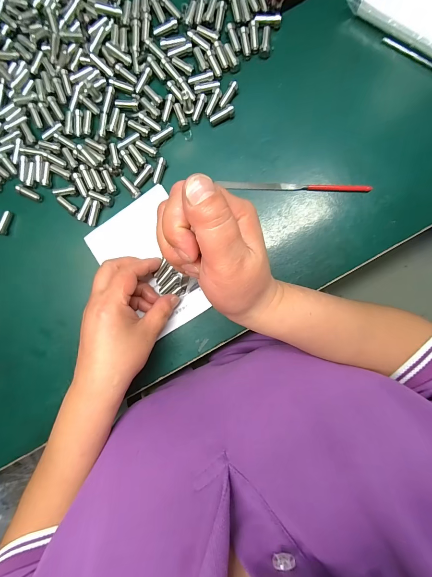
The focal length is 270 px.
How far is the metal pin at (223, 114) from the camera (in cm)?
28.7
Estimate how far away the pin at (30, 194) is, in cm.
30.2
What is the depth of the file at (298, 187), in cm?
28.3
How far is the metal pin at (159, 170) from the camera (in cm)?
29.1
